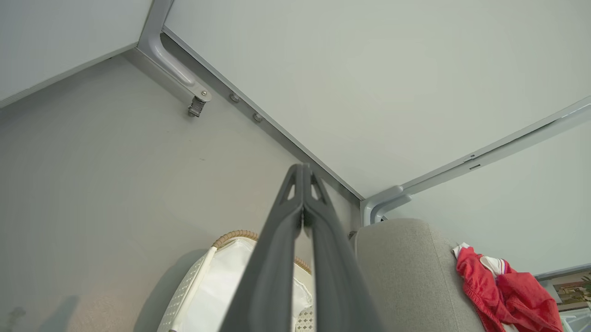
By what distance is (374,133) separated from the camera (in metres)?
0.743

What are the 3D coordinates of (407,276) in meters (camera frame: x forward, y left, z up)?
(0.523, -0.267, -0.282)

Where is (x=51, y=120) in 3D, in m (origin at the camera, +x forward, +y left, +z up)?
(0.407, 0.471, 0.073)

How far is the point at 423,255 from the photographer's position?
54.2 centimetres

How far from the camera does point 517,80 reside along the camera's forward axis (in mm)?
570

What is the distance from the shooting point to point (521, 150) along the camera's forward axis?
698mm

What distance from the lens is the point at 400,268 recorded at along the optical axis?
0.547 m

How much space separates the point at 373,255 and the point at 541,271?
1.200 meters

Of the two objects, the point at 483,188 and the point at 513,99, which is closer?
the point at 513,99

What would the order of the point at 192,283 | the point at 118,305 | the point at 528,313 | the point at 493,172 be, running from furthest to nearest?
the point at 493,172 → the point at 528,313 → the point at 118,305 → the point at 192,283

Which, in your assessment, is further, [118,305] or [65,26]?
[118,305]

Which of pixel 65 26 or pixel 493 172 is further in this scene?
pixel 493 172

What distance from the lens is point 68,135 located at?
1.365 feet

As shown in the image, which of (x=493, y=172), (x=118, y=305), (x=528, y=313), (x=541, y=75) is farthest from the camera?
(x=493, y=172)

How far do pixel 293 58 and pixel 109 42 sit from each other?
1.378 ft

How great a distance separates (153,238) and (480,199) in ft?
3.575

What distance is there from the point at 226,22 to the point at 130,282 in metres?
0.630

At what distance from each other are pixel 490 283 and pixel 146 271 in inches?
27.64

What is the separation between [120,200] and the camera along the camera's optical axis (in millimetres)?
428

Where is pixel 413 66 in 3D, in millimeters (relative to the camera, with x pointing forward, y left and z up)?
(593, -315, 246)

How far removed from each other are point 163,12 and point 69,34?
208 mm

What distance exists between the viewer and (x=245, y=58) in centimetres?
64.6

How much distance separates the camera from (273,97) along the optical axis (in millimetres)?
714
